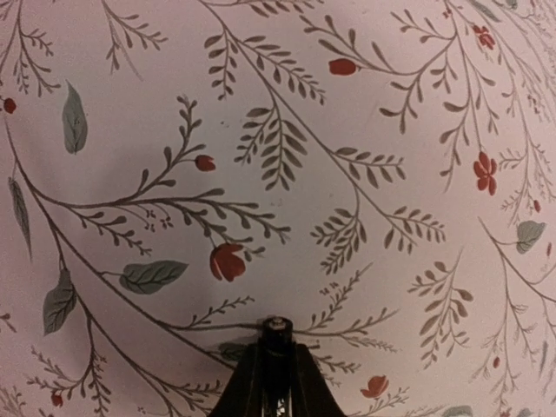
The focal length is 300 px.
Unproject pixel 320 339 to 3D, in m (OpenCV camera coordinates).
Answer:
(0.016, 0.048, 0.099)

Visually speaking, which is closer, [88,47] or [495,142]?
[88,47]

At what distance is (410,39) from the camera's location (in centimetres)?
10.4

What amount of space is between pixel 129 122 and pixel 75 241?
0.045m

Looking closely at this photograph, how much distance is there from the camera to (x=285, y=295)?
9.6cm

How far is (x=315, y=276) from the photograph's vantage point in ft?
0.322

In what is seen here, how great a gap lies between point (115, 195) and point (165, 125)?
28 millimetres

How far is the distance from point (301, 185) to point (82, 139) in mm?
77

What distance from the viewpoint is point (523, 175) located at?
115mm

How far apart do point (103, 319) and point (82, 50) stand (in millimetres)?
98

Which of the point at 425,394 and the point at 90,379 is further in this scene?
the point at 425,394

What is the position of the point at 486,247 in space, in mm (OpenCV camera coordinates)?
(95, 19, 111)

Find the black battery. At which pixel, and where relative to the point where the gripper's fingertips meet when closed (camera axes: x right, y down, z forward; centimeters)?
(276, 327), offset (0.0, -1.1, 0.0)

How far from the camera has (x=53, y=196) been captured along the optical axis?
0.274 ft

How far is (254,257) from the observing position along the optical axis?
9.5cm

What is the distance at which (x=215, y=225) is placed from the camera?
3.65 inches

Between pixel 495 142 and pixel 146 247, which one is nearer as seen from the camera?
pixel 146 247

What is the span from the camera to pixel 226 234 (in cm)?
9.3
